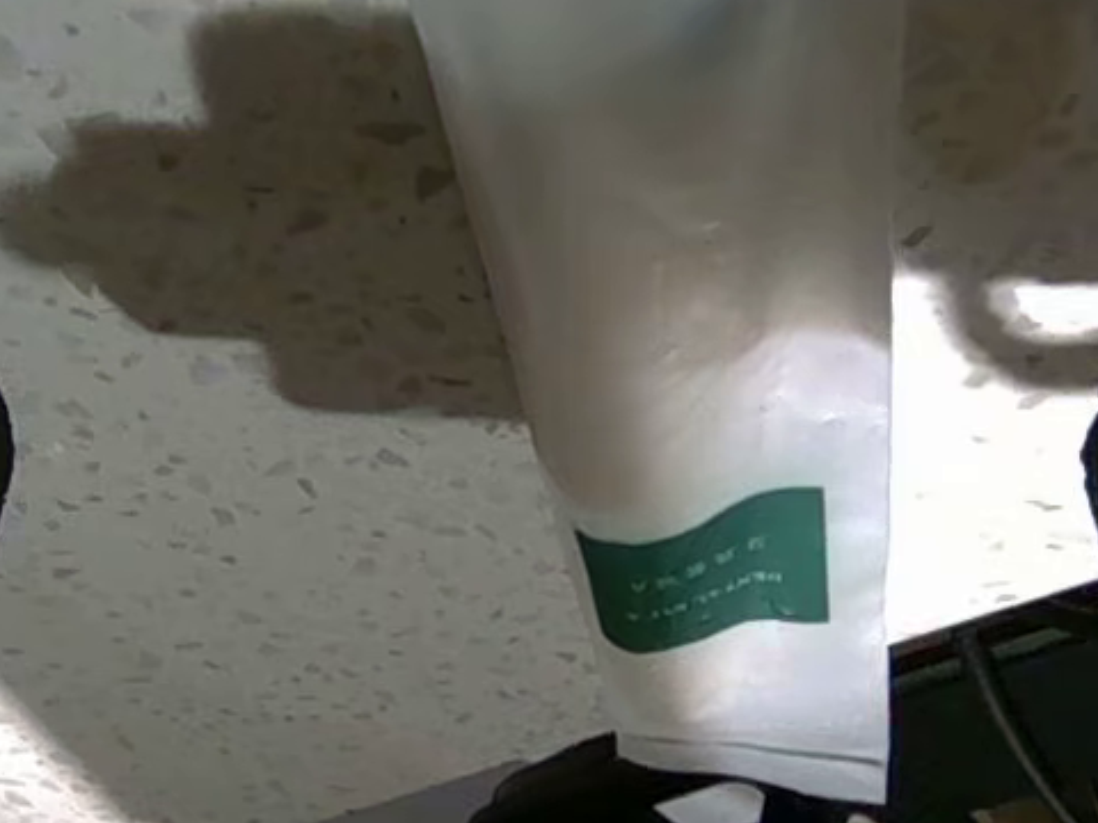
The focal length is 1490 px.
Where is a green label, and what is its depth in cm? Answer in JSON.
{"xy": [728, 574], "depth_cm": 17.0}
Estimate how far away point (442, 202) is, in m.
0.14
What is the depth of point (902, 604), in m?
0.20
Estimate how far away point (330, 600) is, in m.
0.20
